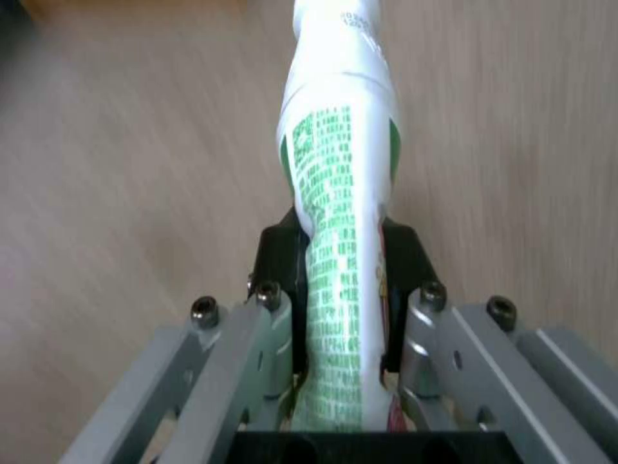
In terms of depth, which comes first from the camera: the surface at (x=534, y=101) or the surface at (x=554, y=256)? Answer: the surface at (x=554, y=256)
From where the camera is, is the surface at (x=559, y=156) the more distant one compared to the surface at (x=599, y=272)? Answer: yes
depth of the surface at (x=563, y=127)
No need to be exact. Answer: 21 centimeters
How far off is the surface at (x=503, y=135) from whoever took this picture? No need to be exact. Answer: 22 centimeters
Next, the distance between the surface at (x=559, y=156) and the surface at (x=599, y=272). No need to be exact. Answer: 6 centimeters
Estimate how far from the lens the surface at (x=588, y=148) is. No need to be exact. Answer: 20 centimeters
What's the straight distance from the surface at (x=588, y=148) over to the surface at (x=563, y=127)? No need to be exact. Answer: 2 centimeters
